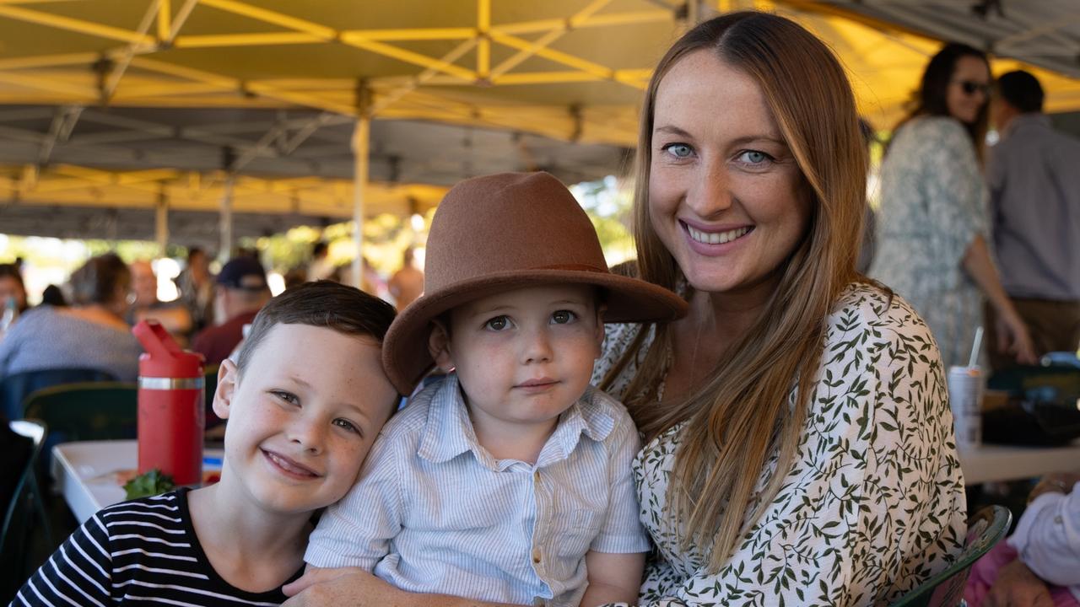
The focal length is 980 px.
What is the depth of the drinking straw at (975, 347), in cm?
293.2
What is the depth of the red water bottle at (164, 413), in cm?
204.1
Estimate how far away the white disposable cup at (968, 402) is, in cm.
271.3
